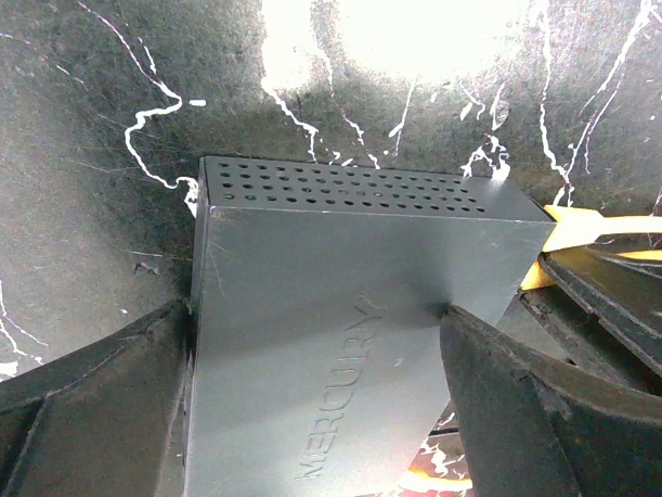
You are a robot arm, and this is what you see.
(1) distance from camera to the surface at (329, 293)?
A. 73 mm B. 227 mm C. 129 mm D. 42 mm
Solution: C. 129 mm
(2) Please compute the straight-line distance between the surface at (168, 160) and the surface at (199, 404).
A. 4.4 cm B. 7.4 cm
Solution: B. 7.4 cm
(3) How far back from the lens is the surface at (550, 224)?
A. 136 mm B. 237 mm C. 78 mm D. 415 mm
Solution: A. 136 mm
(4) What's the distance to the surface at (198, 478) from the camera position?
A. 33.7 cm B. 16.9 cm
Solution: B. 16.9 cm
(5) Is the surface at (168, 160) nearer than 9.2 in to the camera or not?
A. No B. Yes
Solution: B. Yes
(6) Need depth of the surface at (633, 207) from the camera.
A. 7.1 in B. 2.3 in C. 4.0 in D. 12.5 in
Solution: A. 7.1 in
